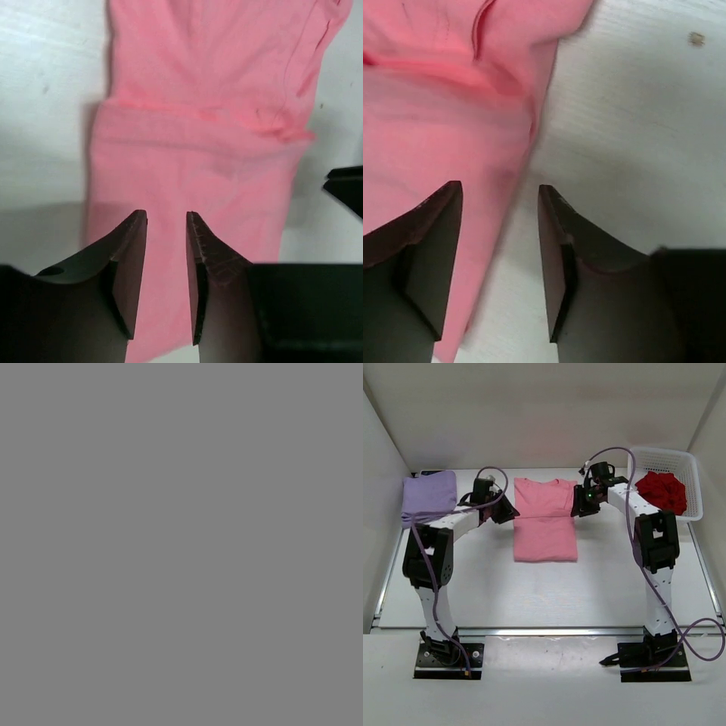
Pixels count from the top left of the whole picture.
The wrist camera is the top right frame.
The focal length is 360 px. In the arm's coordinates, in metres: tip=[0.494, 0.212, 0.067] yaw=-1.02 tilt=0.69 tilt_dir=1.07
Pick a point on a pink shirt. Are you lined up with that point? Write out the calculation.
Pink shirt: at (378, 112)
Going straight down, the gripper lands at: (536, 159)
Offset right in the image ≈ -0.101 m
Offset up in the image ≈ 0.019 m
Image right, in the arm's axes = (cos(yaw), sin(yaw)) = (cos(-1.02), sin(-1.02)) = (0.523, -0.852)
Image up, in the arm's axes = (-sin(yaw), cos(yaw)) = (0.852, 0.523)
Move = offset right * image right + offset up * image up = -0.101 * (0.523, -0.852) + 0.019 * (0.852, 0.523) = (-0.037, 0.096) m
New position = tip + move = (0.494, 0.212) + (-0.037, 0.096) = (0.457, 0.308) m
Distance to move = sqrt((-0.037)^2 + 0.096^2) = 0.103 m
Lined up (within 0.02 m)? 0.103 >= 0.02, so no
